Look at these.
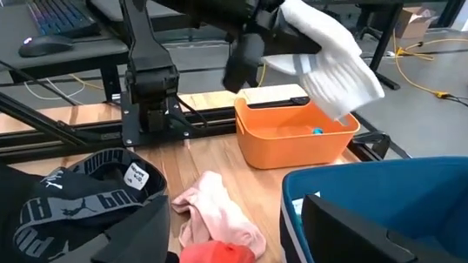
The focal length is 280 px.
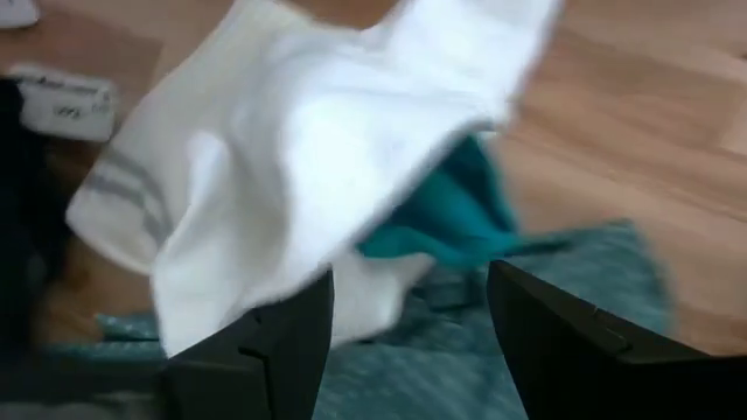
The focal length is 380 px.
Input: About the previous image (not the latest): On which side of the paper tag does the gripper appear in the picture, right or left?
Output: Right.
